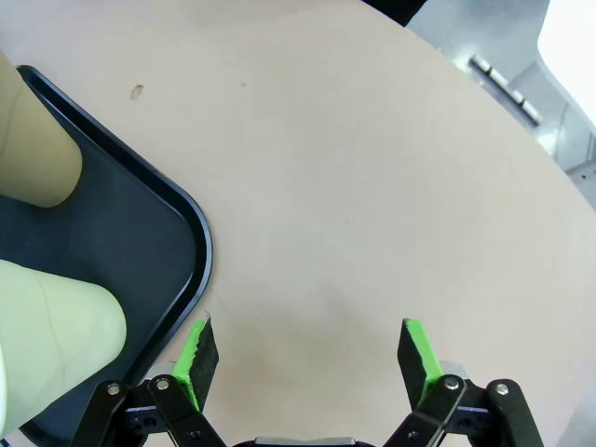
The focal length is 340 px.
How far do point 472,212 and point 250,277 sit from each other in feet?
0.669

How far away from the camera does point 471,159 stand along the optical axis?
0.289 meters

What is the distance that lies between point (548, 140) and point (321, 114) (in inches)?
68.84

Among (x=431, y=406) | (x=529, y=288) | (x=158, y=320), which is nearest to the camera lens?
(x=431, y=406)

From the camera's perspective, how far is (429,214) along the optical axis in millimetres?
274

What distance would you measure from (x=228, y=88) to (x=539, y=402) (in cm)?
44.1

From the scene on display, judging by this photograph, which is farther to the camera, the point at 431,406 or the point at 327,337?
the point at 327,337

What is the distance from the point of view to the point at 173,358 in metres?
0.230

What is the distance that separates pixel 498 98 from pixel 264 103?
1.646 m

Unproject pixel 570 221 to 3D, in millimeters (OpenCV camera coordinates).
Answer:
(313, -17, 300)

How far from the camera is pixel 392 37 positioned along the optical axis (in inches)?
11.86

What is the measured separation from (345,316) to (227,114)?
189mm

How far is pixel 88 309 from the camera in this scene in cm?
17.3

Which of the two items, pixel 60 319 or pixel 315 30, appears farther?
pixel 315 30

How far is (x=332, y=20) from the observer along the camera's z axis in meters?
0.295

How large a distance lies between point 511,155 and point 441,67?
0.389ft

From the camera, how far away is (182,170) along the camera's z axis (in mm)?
253

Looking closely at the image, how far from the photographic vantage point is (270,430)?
23.0cm

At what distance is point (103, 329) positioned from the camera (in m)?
0.183

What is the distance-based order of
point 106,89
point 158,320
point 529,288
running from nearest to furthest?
point 158,320 → point 106,89 → point 529,288

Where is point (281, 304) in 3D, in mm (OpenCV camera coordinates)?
(-13, 50, 247)

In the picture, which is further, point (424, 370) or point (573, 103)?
point (573, 103)

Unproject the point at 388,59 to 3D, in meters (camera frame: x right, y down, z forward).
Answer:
(0.089, -0.175, 0.295)
